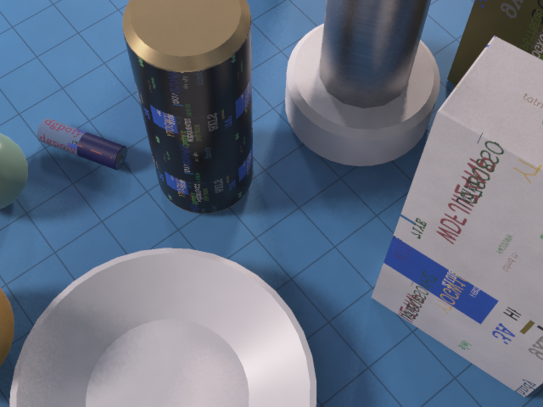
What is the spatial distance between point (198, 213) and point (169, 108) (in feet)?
0.32

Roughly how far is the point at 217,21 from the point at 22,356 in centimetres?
18.1

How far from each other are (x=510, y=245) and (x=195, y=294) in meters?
0.17

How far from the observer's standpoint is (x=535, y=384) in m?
0.36

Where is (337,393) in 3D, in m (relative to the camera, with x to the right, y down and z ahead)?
(0.032, 0.092, 0.381)

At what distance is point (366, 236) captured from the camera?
0.42 m

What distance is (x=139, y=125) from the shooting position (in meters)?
0.45

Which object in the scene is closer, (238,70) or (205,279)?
(238,70)

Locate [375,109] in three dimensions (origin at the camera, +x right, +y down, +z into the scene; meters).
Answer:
(0.055, -0.050, 0.416)

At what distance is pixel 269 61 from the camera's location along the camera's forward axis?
0.47 metres

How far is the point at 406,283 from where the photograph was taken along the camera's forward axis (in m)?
0.36

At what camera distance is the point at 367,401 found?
0.38 m

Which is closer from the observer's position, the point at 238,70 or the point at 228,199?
the point at 238,70

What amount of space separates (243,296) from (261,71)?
5.94 inches

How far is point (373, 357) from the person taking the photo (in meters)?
0.39

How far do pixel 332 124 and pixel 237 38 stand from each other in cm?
11.1

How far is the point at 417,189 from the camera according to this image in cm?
29.8

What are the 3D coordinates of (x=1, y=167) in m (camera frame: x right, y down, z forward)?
(-0.138, -0.018, 0.395)

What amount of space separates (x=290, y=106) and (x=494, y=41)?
17.9 centimetres

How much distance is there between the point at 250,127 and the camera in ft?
1.25
